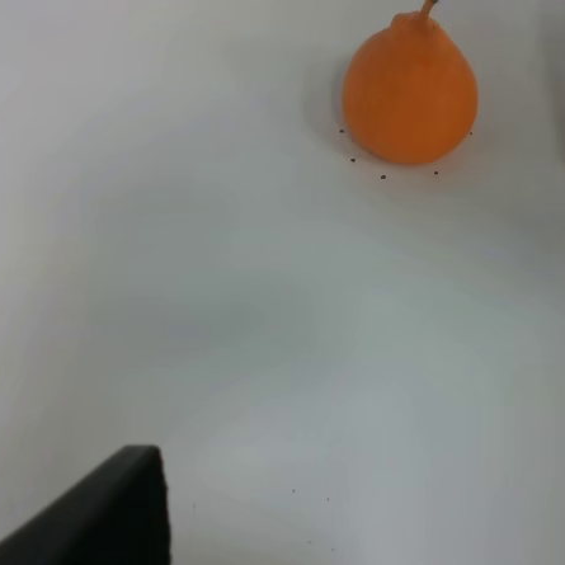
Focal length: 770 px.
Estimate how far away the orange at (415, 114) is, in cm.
45.7
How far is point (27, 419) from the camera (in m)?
0.396
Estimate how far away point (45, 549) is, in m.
0.089
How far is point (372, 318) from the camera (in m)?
0.431
